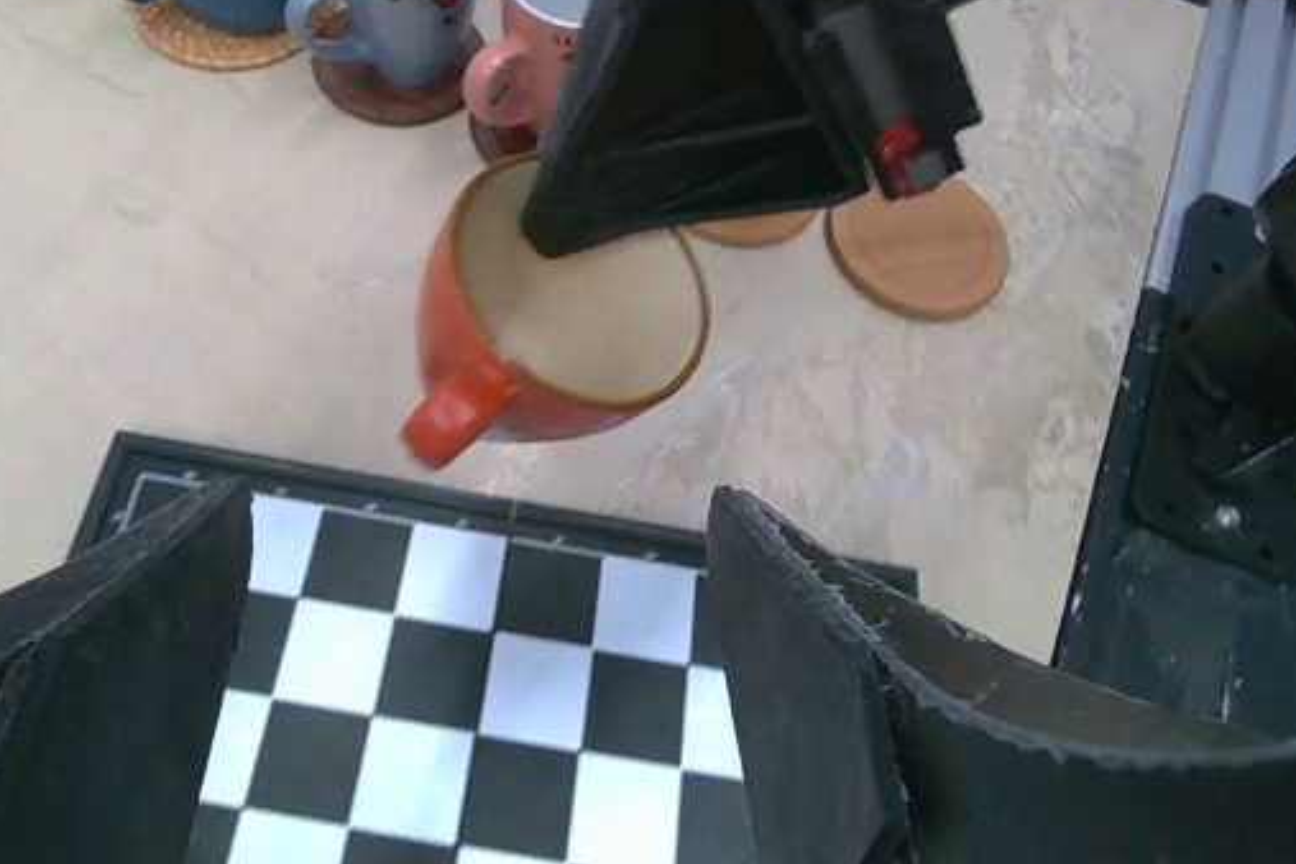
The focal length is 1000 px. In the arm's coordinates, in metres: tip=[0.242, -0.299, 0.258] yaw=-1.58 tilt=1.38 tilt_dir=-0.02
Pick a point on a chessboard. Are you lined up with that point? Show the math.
Chessboard: at (474, 745)
Spot straight below the gripper: (475, 750)
Error right in the image ≈ -0.001 m
Error up in the image ≈ 0.002 m
Image right, in the arm's axes = (cos(yaw), sin(yaw)) = (cos(-1.58), sin(-1.58)) = (-0.009, -1.000)
Image up, in the arm's axes = (-sin(yaw), cos(yaw)) = (1.000, -0.009)
Move = error right × image right + error up × image up = -0.001 × (-0.009, -1.000) + 0.002 × (1.000, -0.009) = (0.002, 0.001) m
New position = tip + move = (0.242, -0.299) + (0.002, 0.001) = (0.244, -0.298) m
Distance to move = √(0.002² + 0.001²) = 0.002 m
Lined up (within 0.02 m)? 0.002 < 0.02, so yes
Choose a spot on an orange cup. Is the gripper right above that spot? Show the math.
Orange cup: at (599, 310)
Spot straight below the gripper: (475, 750)
Error right in the image ≈ 0.028 m
Error up in the image ≈ 0.079 m
Image right, in the arm's axes = (cos(yaw), sin(yaw)) = (cos(-1.58), sin(-1.58)) = (-0.009, -1.000)
Image up, in the arm's axes = (-sin(yaw), cos(yaw)) = (1.000, -0.009)
Move = error right × image right + error up × image up = 0.028 × (-0.009, -1.000) + 0.079 × (1.000, -0.009) = (0.079, -0.029) m
New position = tip + move = (0.242, -0.299) + (0.079, -0.029) = (0.321, -0.328) m
Distance to move = √(0.079² + (-0.029)²) = 0.084 m
Lined up (within 0.02 m)? 0.084 ≥ 0.02, so no
